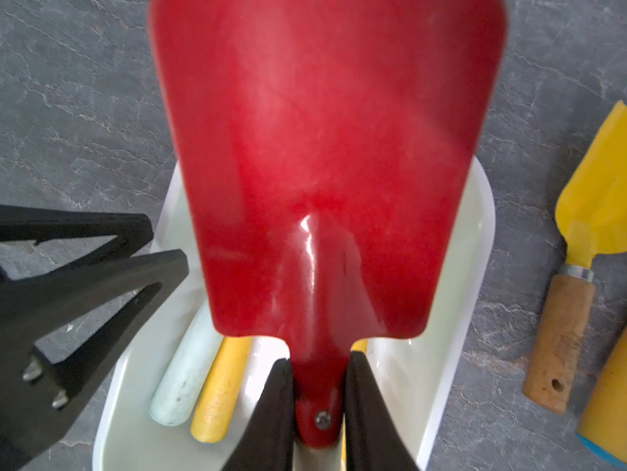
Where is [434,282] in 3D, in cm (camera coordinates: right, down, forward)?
(3.8, 1.3, 8.2)

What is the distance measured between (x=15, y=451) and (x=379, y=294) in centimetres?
13.6

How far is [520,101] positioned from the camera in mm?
194

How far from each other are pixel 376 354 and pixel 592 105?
0.776ft

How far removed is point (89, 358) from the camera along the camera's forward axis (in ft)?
0.38

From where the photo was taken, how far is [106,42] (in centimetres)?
21.4

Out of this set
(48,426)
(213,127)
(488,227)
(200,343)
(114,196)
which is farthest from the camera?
(114,196)

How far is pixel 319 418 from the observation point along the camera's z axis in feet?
0.26

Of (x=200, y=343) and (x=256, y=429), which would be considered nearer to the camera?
(x=256, y=429)

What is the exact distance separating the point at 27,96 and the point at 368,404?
324 millimetres

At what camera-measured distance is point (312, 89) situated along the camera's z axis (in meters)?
0.06

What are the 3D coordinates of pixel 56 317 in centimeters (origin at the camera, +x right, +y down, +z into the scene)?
(-8.8, 2.6, 9.2)

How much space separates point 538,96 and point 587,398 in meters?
0.21

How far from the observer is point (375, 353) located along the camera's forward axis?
0.652 ft

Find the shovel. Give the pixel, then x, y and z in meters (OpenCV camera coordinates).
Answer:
(325, 163), at (0.003, -0.017, 0.065)

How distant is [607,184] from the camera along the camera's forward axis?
0.17 meters

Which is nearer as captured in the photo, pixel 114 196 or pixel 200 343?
pixel 200 343

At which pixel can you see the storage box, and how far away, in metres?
(475,260), 0.134 metres

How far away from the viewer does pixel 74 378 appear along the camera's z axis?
0.11 meters
